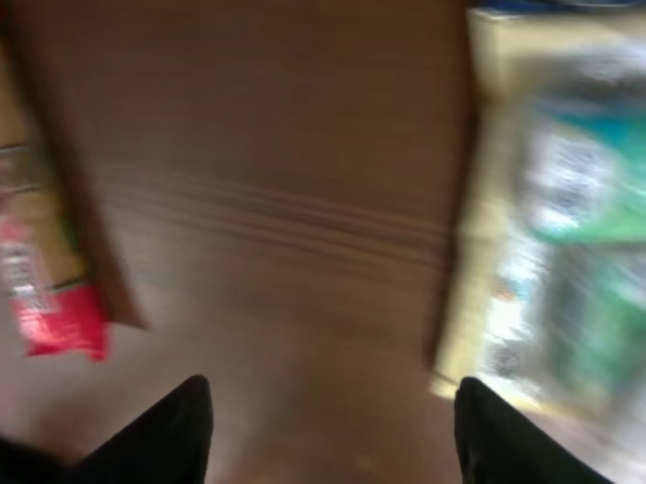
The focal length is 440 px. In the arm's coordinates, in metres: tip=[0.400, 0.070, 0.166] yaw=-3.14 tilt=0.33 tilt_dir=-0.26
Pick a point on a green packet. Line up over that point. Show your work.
Green packet: at (635, 176)
Where the gripper would land: (427, 201)
Gap right in the picture ≈ 0.085 m
Gap up in the picture ≈ 0.030 m
Picture right, in the arm's axes = (cos(yaw), sin(yaw)) = (cos(-3.14), sin(-3.14)) = (-1.000, -0.002)
Picture up, in the arm's axes = (-sin(yaw), cos(yaw)) = (0.002, -1.000)
Move = gap right · picture right + gap up · picture up = 0.085 · (-1.000, -0.002) + 0.030 · (0.002, -1.000) = (-0.085, -0.030) m
New position = tip + move = (0.400, 0.070) + (-0.085, -0.030) = (0.315, 0.040) m
Length of the move = √((-0.085)² + (-0.030)²) = 0.090 m
Lined up before the move (within 0.02 m)? 0.090 ≥ 0.02, so no
